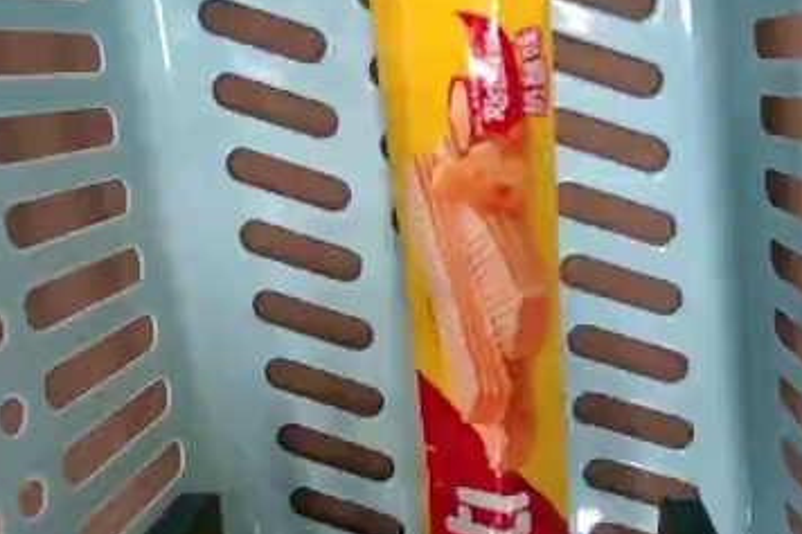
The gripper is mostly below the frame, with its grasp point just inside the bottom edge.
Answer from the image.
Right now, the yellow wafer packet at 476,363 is 3 cm from the gripper tips.
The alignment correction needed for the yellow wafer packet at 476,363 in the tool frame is 1 cm right and 3 cm up.
